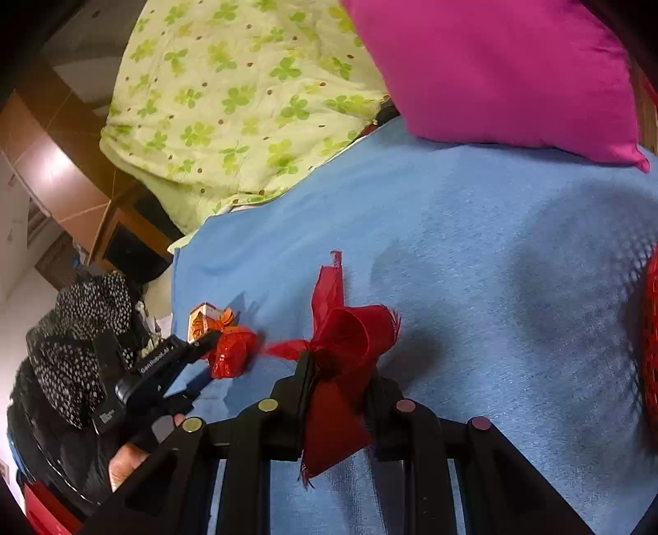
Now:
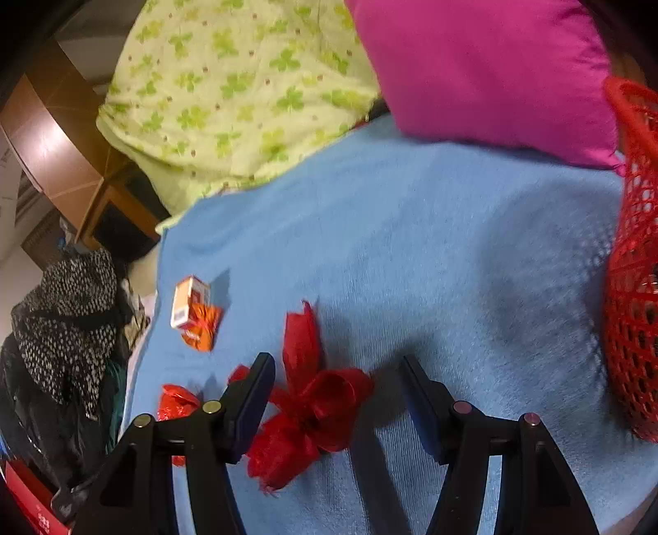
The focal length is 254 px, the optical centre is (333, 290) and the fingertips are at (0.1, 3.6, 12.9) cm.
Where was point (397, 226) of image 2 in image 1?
[422, 244]
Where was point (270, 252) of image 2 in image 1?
[285, 275]
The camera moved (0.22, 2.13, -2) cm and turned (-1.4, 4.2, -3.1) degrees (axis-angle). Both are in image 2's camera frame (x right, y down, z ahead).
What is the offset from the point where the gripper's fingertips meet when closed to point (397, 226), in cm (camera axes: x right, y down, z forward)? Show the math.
Same point in image 1: (422, 244)
Lens distortion: too large to triangulate
Depth ≈ 24.3 cm
Right of the camera ≈ 6.5 cm
Down from the camera ≈ -6.5 cm
Offset = (right, down, depth) − fingertips = (6.5, -6.5, 24.3) − (0.1, 3.6, 12.9) = (6.4, -10.1, 11.4) cm
If I closed now, would that point be between the fingertips? no
